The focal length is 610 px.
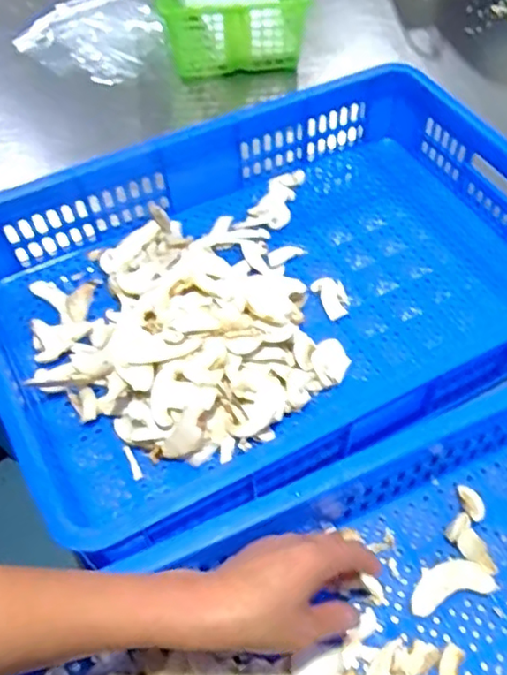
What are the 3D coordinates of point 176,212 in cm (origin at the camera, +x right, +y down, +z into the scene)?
(-9.3, -15.1, 77.7)

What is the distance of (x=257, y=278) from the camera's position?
0.69 metres

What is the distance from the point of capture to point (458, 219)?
76.6cm

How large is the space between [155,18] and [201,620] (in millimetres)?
1010

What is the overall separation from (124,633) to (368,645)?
0.22 meters

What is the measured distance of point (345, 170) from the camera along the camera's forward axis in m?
0.84

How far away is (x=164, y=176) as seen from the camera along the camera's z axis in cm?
73.7

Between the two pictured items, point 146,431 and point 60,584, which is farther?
point 146,431

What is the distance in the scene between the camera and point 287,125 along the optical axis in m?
0.78

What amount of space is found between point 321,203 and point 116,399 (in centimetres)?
37.8

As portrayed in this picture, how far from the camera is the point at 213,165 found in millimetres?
764

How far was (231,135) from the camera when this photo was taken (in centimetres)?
74.8

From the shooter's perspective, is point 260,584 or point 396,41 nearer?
point 260,584

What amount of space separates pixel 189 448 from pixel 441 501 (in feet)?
0.77

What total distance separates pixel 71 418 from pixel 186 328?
5.69 inches

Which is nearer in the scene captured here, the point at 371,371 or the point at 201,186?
the point at 371,371

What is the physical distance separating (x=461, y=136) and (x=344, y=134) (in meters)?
0.15

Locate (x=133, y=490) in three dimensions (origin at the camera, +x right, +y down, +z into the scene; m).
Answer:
(-0.108, 0.140, 0.549)

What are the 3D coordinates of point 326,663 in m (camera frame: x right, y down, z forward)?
(0.055, 0.248, 0.439)

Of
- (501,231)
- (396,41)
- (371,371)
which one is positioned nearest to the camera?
(371,371)

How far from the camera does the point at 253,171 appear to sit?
2.613 feet

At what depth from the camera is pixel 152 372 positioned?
0.58 metres

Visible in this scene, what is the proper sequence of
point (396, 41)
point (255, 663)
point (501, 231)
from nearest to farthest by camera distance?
point (255, 663)
point (501, 231)
point (396, 41)
